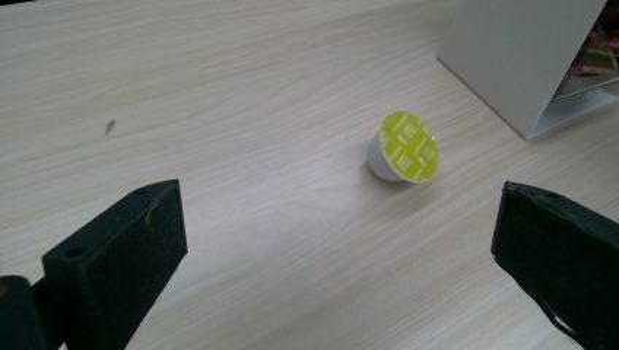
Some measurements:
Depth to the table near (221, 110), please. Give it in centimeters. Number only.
27.3
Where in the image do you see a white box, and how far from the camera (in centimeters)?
(520, 50), 25.8cm
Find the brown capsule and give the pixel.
brown capsule not found
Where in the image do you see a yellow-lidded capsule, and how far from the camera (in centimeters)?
(405, 146), 22.3cm
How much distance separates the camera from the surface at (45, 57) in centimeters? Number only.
29.4
